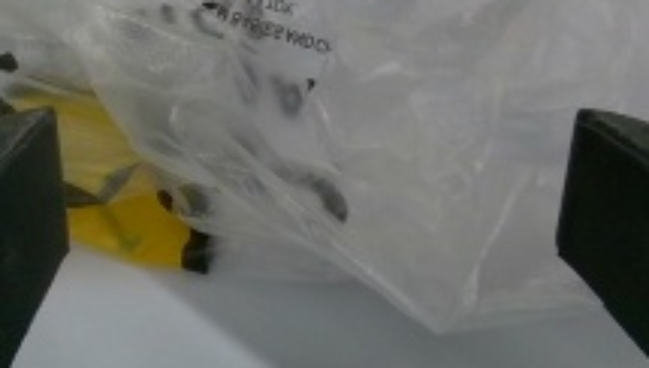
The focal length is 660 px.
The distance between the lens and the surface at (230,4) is 6.3 in.
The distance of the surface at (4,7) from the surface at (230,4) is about 2.3 in.
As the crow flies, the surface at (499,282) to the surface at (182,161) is 3.0 in.
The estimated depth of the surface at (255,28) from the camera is 6.3 in.
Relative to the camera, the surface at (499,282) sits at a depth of 6.1 in.
